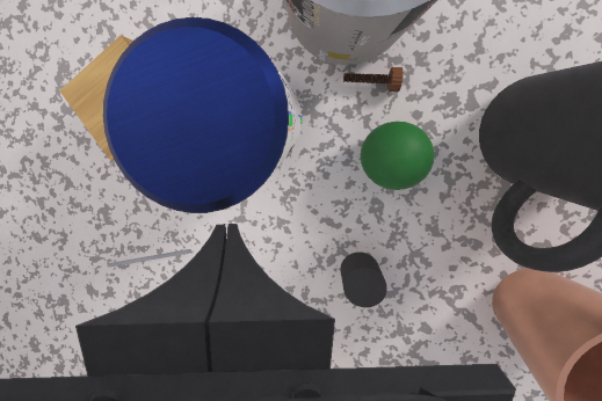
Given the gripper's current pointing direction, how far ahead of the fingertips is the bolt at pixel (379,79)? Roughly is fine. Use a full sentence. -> Measured along the approach axis, the fingertips are short of the bolt at pixel (379,79) by 4 inches.
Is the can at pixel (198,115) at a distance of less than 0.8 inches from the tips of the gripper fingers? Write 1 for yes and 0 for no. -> 0
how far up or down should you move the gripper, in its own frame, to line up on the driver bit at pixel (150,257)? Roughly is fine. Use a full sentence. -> The gripper-frame vertical offset from the gripper line to the driver bit at pixel (150,257) comes out to 3 inches down.
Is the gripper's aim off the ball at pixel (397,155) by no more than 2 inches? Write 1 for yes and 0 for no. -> 0
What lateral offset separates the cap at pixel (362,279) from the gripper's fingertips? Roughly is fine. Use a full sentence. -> To be in line with the cap at pixel (362,279), the fingertips should slide 3 inches right.
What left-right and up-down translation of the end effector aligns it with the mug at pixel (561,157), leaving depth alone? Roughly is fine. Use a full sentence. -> For a straight-on approach to the mug at pixel (561,157), shift the end effector 5 inches right and 1 inch up.
